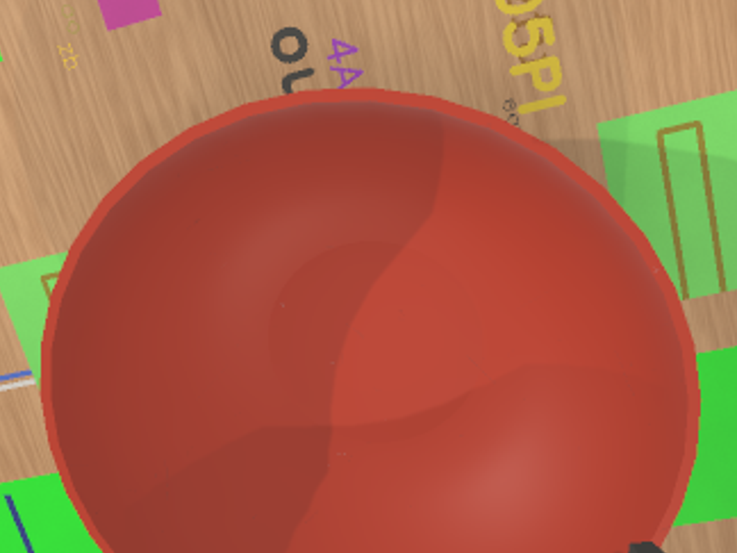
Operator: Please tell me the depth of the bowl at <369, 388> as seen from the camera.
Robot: Approximately 11.2 inches.
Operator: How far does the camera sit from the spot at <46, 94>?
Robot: The spot at <46, 94> sits about 10.7 inches away.
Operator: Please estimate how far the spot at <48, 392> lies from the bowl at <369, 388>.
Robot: That's roughly 3.9 inches.
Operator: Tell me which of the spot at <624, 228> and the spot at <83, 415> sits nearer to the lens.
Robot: The spot at <624, 228> is in front.
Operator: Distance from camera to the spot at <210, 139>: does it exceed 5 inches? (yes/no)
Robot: Yes.
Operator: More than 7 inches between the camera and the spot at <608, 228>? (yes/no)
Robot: Yes.
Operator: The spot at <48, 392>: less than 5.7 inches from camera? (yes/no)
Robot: No.
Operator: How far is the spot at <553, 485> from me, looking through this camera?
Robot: That's 10.6 inches.
